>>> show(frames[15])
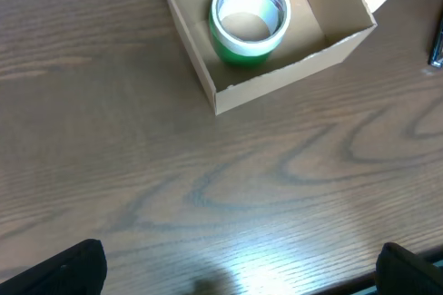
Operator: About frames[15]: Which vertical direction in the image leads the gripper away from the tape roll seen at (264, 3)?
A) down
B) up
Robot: A
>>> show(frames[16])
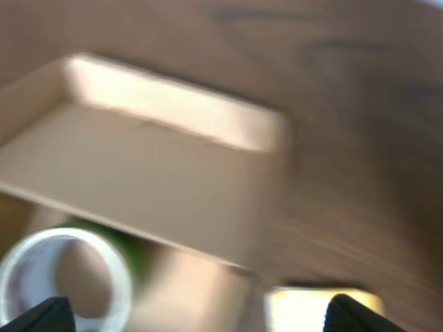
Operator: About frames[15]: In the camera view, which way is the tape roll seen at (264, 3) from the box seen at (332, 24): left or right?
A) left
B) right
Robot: A
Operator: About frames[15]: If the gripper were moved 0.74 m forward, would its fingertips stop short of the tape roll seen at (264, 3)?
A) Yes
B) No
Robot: B
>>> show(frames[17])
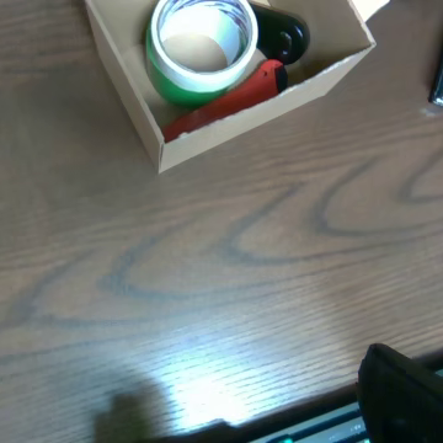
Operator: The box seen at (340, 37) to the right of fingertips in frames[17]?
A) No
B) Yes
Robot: B
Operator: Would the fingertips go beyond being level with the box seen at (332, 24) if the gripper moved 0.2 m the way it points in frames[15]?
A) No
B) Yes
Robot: A
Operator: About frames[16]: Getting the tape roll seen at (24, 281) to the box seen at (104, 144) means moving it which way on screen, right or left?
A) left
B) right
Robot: B
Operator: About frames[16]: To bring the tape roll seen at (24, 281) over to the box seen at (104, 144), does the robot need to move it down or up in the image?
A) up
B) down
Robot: A
